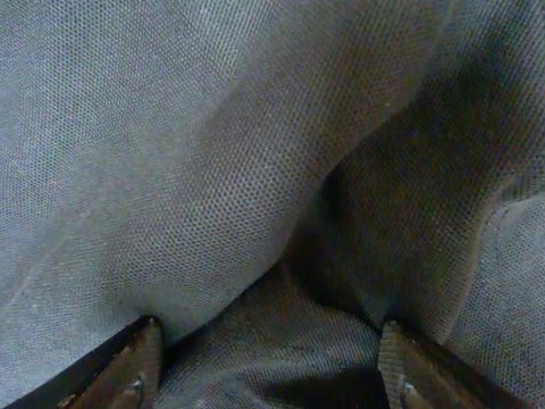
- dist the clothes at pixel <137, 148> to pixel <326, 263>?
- 2.3 inches
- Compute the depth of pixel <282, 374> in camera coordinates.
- 3.7 inches
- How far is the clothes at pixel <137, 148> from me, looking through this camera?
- 3.8 inches
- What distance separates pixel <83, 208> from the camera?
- 4.1 inches
